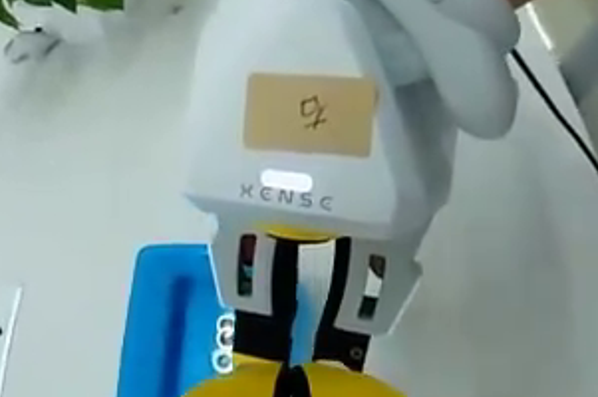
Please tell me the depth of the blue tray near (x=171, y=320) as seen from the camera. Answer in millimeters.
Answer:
That's 312 millimeters.
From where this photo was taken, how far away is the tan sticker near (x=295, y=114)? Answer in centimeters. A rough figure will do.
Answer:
Close to 8 centimeters.
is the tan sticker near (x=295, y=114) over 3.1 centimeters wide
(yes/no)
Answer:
no
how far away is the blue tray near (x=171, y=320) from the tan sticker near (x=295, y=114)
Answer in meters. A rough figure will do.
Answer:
Close to 0.28 meters.
